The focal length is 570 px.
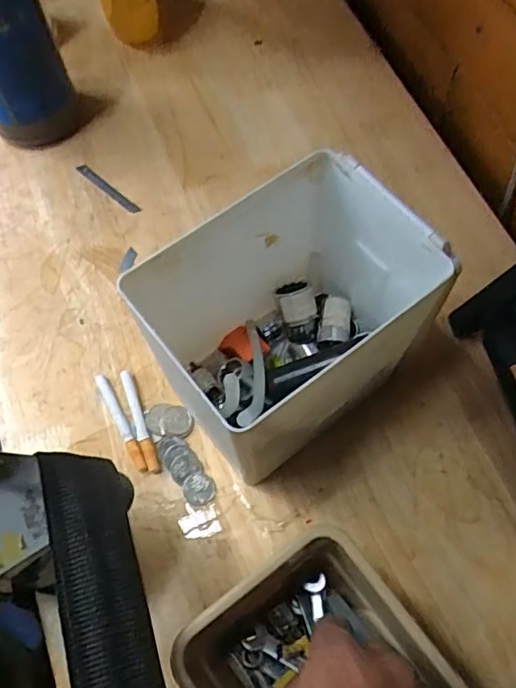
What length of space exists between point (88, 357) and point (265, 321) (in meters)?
0.144

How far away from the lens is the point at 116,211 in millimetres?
519

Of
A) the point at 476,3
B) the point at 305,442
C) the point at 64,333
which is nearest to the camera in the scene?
the point at 305,442

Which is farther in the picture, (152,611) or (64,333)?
(64,333)

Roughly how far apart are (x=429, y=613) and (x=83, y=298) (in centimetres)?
35.7

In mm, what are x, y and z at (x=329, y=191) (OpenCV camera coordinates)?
(47, -99, 371)

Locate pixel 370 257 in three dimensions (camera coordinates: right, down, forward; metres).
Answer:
(0.074, -0.056, 0.371)

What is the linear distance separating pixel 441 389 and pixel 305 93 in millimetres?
335

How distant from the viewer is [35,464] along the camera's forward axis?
10.91 inches

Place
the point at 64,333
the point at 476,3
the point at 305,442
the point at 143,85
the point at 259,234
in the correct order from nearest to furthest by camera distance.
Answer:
the point at 259,234
the point at 305,442
the point at 64,333
the point at 476,3
the point at 143,85

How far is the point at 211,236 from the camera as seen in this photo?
12.87 inches

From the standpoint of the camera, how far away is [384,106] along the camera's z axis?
0.554 meters

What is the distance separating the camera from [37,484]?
27.1 cm

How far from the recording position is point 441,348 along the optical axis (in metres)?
0.443

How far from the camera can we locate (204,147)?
0.549 m

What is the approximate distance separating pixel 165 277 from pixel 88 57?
0.372 m

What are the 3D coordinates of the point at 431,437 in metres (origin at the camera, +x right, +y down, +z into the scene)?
(0.130, 0.070, 0.419)

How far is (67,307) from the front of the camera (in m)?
0.478

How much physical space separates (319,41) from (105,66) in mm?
223

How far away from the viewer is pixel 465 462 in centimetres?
41.3

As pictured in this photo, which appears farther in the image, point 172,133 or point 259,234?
point 172,133

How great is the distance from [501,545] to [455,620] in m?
0.061
